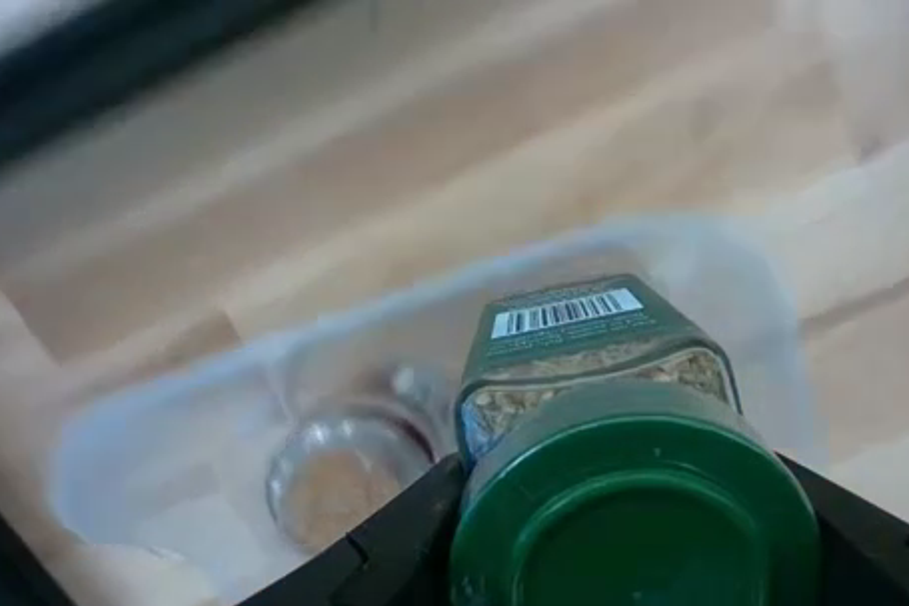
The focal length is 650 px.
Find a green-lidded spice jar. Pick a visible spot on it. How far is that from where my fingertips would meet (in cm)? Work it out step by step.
Where the fingertips would meet: pixel (607, 479), depth ≈ 11.0 cm
Green-lidded spice jar: pixel (636, 559), depth ≈ 7.3 cm
Forward = object depth - fingertip depth = 7.3 - 11.0 = -3.7 cm
Right of the fingertips ≈ 0.0 cm
Down from the fingertips ≈ 0.3 cm
Total distance = sqrt(forward^2 + right^2 + down^2) = sqrt((-3.7)^2 + 0.0^2 + 0.3^2) = 3.7 cm
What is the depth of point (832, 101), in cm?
17.8
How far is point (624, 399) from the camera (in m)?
0.08
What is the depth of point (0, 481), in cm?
20.6
